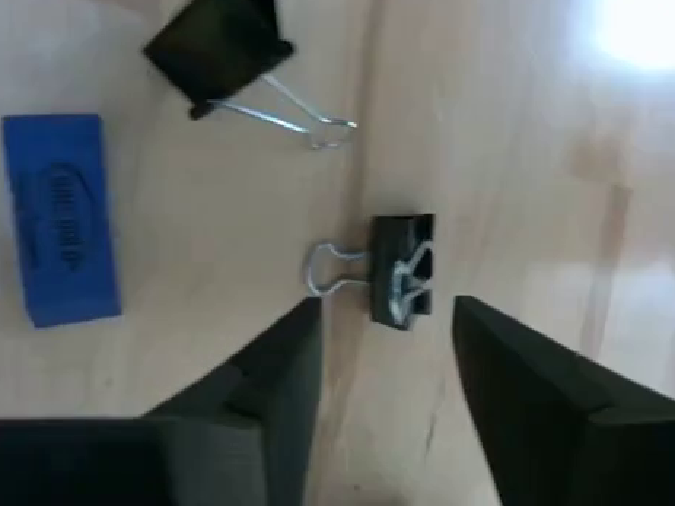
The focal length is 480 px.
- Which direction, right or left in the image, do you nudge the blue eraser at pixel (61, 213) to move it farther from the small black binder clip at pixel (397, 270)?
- left
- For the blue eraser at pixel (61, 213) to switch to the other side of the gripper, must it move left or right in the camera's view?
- right
